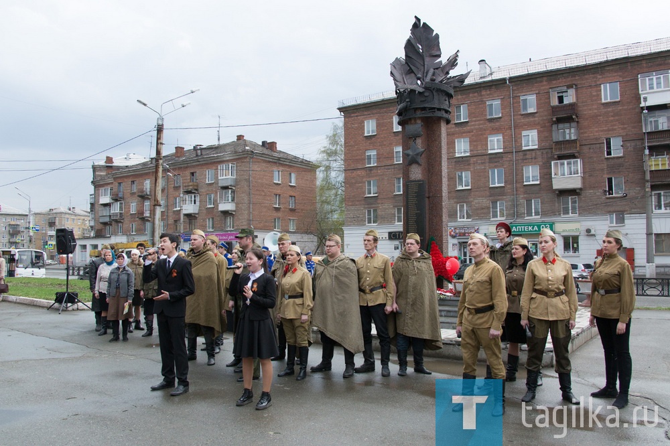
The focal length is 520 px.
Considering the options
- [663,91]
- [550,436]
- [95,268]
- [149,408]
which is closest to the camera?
[550,436]

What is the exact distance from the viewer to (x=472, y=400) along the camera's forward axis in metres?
5.67

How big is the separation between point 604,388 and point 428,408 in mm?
2171

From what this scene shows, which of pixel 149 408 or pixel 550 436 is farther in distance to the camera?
pixel 149 408

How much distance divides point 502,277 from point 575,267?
30.7m

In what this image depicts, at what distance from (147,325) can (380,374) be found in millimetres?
5791

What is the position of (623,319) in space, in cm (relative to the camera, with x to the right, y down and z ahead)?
(319, 107, 570)

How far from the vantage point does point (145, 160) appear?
219ft

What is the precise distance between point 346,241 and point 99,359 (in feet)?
123

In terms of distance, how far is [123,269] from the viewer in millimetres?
10516

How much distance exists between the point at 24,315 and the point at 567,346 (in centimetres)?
1379

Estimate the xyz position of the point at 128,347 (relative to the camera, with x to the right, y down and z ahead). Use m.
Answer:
(-3.81, 2.31, 9.52)

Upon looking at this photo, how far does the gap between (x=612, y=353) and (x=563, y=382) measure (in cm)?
71

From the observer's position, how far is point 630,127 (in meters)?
35.9

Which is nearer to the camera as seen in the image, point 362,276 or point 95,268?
point 362,276

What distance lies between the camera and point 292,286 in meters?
7.04

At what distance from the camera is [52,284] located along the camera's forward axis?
25.8 m

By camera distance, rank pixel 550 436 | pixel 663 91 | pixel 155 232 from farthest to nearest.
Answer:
pixel 663 91, pixel 155 232, pixel 550 436

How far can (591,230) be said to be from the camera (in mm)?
36406

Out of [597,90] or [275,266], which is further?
[597,90]

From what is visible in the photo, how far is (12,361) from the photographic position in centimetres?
810

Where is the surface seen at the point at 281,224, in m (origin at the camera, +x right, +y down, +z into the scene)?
(-5.64, 0.18, 54.53)

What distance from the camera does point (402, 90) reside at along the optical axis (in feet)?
38.4
